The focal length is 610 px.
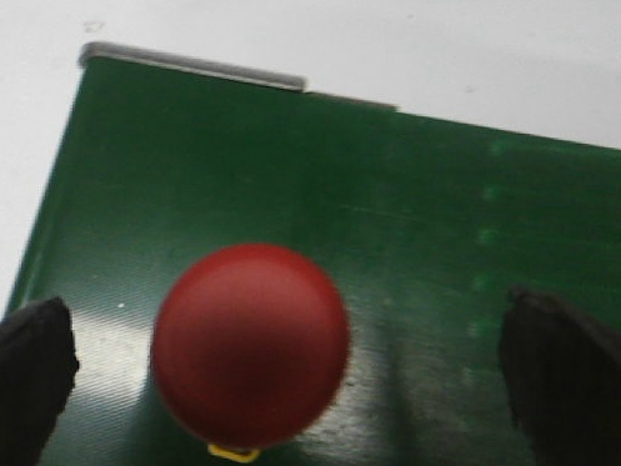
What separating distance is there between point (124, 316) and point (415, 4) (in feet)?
0.684

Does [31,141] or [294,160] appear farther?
[31,141]

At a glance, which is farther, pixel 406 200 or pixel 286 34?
pixel 286 34

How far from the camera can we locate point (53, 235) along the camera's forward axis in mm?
196

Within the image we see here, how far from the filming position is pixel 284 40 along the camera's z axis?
0.292 meters

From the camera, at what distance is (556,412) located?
94 mm

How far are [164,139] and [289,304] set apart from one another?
9.6 centimetres

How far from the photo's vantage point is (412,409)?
7.50 inches

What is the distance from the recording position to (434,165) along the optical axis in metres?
0.206

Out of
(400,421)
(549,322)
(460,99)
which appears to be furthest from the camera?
(460,99)

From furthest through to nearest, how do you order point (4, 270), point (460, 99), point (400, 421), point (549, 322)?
point (460, 99) > point (4, 270) > point (400, 421) > point (549, 322)

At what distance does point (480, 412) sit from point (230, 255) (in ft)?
0.325

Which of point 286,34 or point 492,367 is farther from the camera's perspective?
point 286,34

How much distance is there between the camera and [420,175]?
8.09 inches

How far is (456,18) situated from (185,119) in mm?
163

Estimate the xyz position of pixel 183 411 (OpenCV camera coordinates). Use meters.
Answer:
(-0.026, 0.036, 0.126)

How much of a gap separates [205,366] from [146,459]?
0.235ft

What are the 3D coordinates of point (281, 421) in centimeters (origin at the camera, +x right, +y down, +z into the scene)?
(-0.6, 3.8, 12.5)

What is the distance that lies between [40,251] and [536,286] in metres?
0.159

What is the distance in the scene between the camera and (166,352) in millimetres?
129

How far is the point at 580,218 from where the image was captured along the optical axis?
0.206 metres

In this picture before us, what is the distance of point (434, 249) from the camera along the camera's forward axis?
0.660 ft

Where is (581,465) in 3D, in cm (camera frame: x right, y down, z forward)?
(3.7, 3.2, 8.8)
